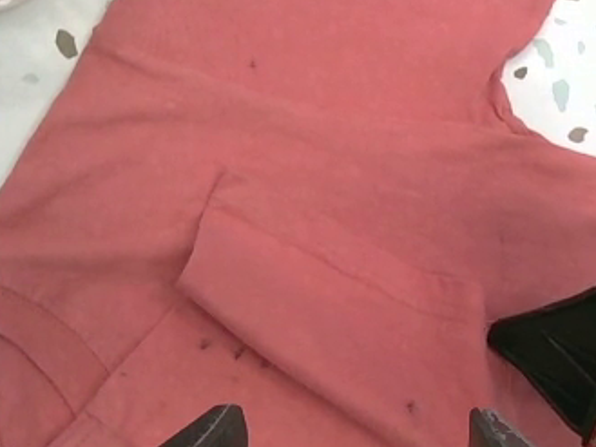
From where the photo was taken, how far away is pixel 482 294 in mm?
355

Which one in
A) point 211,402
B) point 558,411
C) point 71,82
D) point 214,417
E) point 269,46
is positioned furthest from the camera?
point 269,46

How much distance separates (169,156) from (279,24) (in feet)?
0.297

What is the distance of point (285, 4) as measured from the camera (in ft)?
1.223

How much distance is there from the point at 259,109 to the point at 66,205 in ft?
0.327

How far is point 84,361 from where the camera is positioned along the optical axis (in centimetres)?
30.8

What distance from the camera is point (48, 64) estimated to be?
34.1 centimetres

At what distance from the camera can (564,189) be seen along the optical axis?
379 millimetres

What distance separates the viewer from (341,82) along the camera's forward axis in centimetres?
36.9

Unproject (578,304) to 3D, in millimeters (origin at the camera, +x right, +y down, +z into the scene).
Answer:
(121, 34, 290)

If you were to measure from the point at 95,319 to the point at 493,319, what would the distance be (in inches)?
7.53

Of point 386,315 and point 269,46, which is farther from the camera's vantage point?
point 269,46

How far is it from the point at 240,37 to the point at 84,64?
2.89 inches

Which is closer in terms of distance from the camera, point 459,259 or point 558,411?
point 558,411

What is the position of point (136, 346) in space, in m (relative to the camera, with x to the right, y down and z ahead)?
(-0.069, 0.054, 0.314)

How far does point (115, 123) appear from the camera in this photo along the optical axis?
336mm

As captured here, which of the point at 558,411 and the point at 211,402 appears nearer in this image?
the point at 558,411

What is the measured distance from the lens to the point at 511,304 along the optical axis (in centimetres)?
35.8

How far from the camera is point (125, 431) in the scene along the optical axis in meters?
0.303

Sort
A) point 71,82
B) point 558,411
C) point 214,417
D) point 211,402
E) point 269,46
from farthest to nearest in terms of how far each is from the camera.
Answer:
point 269,46 > point 71,82 > point 211,402 > point 558,411 > point 214,417

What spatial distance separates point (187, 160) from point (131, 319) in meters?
0.077

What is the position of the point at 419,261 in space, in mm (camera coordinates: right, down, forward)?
(61, 19, 352)

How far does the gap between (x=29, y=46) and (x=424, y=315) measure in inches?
8.60
